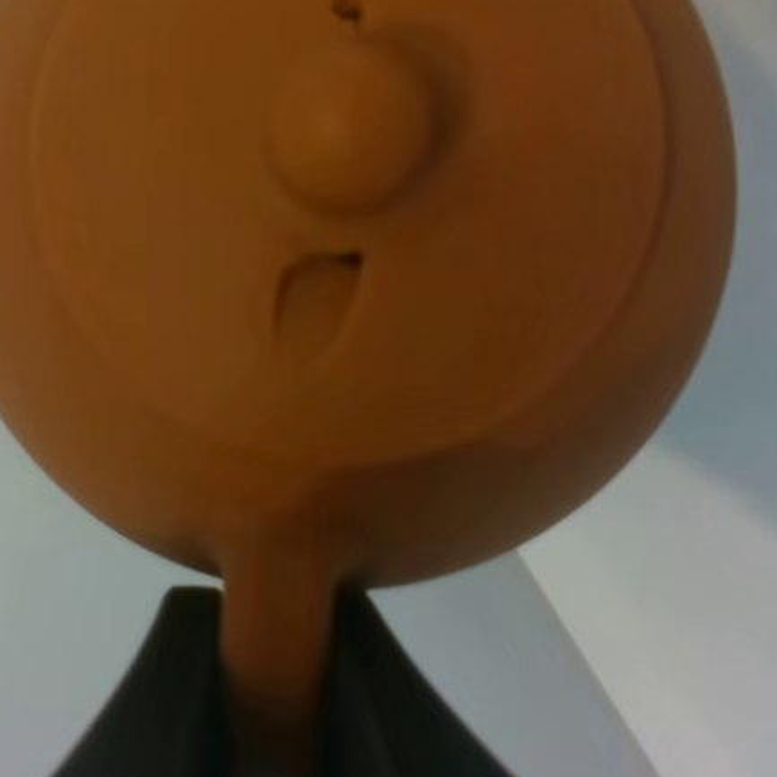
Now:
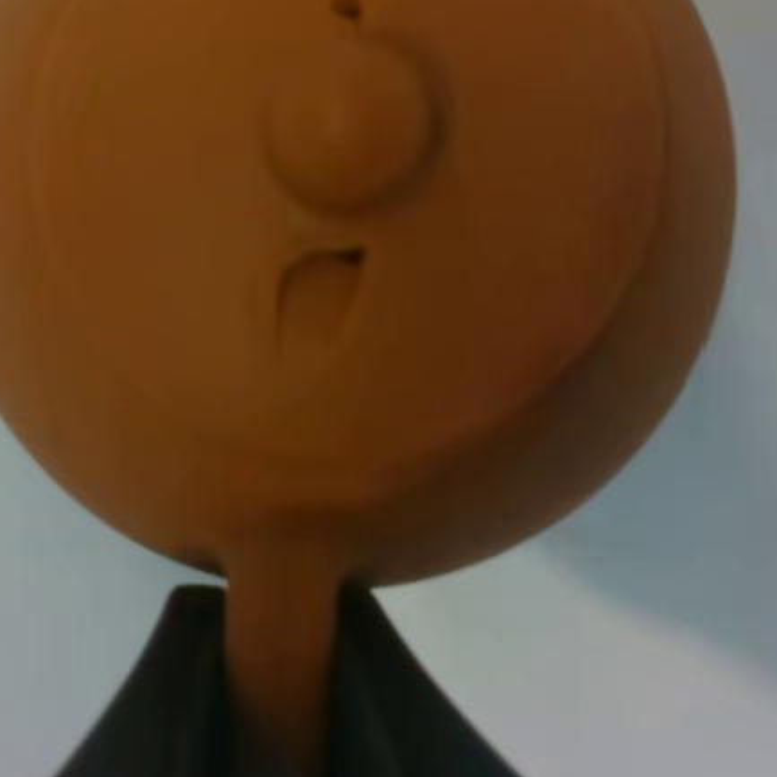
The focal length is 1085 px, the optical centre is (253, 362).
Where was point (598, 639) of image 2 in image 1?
out of view
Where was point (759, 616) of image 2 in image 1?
out of view
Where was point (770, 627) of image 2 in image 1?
out of view
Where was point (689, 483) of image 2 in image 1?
out of view
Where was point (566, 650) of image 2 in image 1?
out of view
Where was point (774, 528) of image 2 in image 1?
out of view
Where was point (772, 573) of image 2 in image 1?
out of view
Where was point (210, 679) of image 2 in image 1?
on the gripper
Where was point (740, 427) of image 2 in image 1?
out of view
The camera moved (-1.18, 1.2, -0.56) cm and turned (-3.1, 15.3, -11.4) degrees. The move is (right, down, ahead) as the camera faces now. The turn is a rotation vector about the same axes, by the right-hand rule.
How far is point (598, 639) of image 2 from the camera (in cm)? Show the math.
Match in image 1: out of view, so can't triangulate
Depth by eye ≈ 20.9 cm
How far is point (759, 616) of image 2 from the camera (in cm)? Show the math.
Match in image 1: out of view, so can't triangulate
Depth by eye ≈ 18.0 cm
